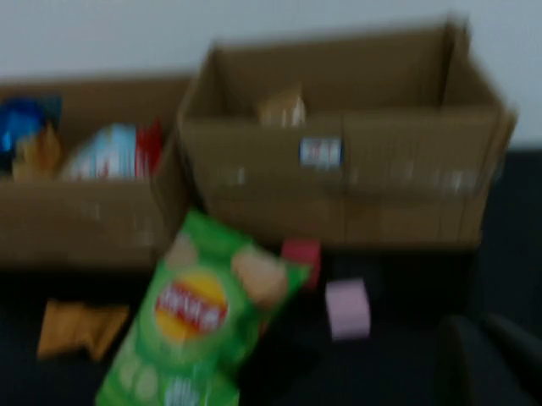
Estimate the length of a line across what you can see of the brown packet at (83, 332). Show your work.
Physical span ≈ 8.0 cm
Opposite edges: (41, 329), (115, 335)
Span in pixels = √((115 - 41)² + (335 - 329)²) = 74 px
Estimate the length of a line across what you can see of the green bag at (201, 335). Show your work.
Physical span ≈ 10.1 cm
Opposite edges: (141, 305), (245, 358)
Span in pixels = √((245 - 141)² + (358 - 305)²) = 117 px
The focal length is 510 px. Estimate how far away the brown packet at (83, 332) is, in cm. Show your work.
Distance = focal length × physical span / span in pixels = 510 × 8.0 / 74 = 55.1 cm
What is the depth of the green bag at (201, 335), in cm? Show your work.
Distance = focal length × physical span / span in pixels = 510 × 10.1 / 117 = 44.0 cm
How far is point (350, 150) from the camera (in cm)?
46.9
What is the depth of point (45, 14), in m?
0.595
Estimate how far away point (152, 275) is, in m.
0.572
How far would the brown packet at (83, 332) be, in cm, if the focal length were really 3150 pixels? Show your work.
Distance = focal length × physical span / span in pixels = 3150 × 8.0 / 74 = 340.5 cm
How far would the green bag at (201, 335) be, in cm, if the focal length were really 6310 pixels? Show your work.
Distance = focal length × physical span / span in pixels = 6310 × 10.1 / 117 = 544.7 cm
